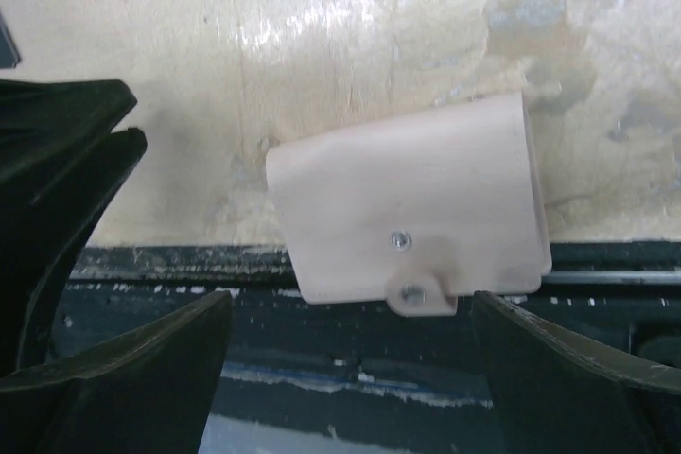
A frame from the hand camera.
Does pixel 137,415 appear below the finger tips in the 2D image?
yes
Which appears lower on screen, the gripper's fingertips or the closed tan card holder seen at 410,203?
the gripper's fingertips
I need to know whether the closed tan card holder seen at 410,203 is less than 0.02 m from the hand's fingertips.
no
